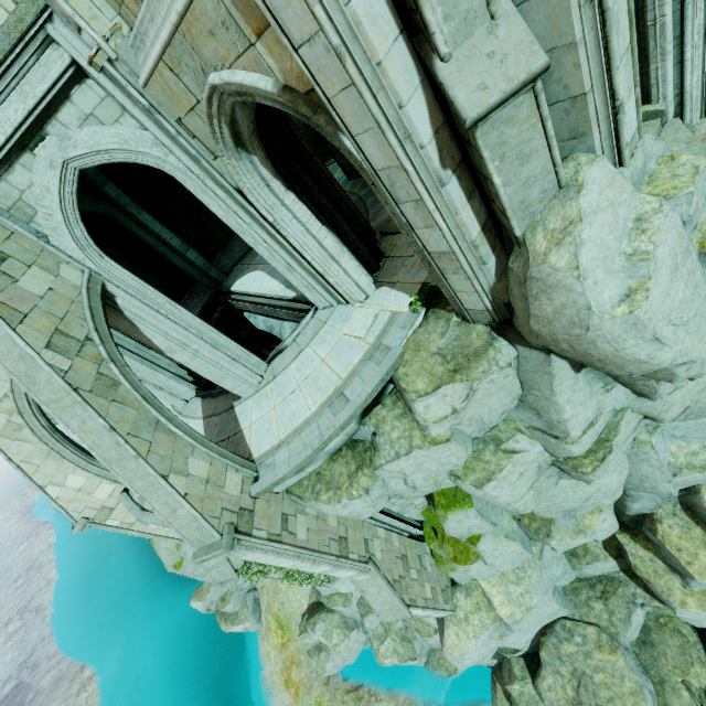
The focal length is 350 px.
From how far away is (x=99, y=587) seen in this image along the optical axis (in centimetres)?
3909

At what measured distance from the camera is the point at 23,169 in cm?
596

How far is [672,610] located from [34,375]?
15761mm

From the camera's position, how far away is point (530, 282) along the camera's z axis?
454cm

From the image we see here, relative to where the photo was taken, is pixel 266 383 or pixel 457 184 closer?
pixel 457 184

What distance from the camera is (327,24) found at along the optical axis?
3.13 metres

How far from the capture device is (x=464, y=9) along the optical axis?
3.13 m

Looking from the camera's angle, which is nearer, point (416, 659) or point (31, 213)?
point (31, 213)

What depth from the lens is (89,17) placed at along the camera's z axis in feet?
16.6

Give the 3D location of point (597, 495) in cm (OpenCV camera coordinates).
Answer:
(647, 378, 935)

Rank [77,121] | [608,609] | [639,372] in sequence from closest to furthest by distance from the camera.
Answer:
[639,372]
[77,121]
[608,609]

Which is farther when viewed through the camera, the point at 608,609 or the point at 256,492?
the point at 608,609

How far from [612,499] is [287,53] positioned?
40.3 ft

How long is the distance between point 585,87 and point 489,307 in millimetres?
2934

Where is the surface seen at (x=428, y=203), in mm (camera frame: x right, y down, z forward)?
(944, -1867, 4410)

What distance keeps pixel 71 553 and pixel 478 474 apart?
60092 millimetres

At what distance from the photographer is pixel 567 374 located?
5.79 meters

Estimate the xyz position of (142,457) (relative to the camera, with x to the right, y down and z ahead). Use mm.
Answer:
(-3574, 1773, 6004)

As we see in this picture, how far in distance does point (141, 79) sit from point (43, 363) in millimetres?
4594

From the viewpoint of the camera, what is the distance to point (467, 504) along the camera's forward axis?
9352mm

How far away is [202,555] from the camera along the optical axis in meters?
6.56

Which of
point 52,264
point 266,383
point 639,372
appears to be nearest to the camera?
point 639,372

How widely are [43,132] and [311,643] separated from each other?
24.0 metres
